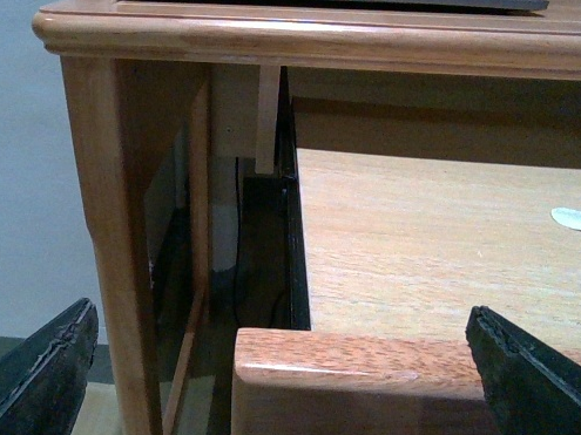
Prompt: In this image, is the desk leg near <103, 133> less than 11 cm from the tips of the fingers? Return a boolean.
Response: False

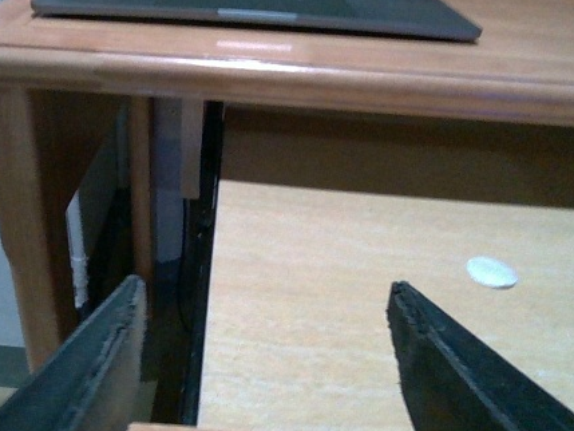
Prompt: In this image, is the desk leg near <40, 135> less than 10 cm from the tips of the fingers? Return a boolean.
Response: False

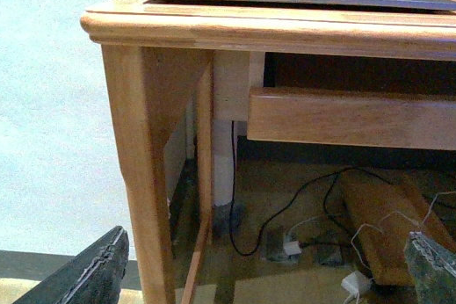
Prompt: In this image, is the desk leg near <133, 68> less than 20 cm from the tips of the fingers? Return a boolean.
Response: False

